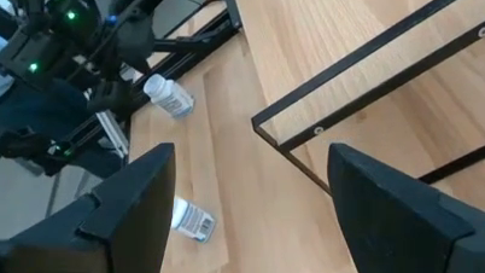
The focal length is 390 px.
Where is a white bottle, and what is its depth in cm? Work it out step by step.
Pixel: (169, 96)
Edge pixels: (147, 80), (191, 111)
Size in pixels = √((191 − 147)² + (111 − 80)²) = 54 px
Real size ≈ 9.5 cm
Depth = focal length × real size / size in pixels = 390 × 9.5 / 54 = 68.6 cm
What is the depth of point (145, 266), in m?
0.078
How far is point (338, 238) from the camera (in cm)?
39.2
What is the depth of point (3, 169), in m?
3.612
